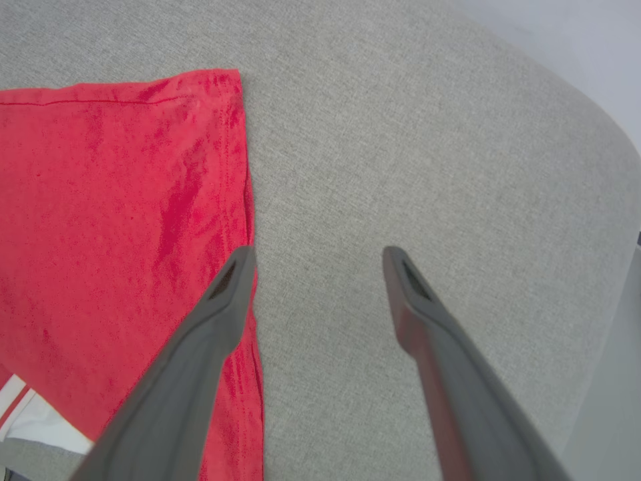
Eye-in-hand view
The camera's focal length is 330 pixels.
**What is the depth value of pixel <87, 365>? Give it in cm.**
21.4 centimetres

**What is the distance between the camera and pixel <364, 335>? Give it in cm.**
24.2 centimetres

**Which one is less deep in the scene, pixel <465, 274> or pixel <44, 171>?**
pixel <44, 171>

**Can you tell how far pixel <388, 190> is from the camera? Give it in cm.**
25.4 centimetres

**Find the real distance, not the image one, between pixel <330, 265> and pixel <44, 171>. Give it in cm.**
20.4 centimetres

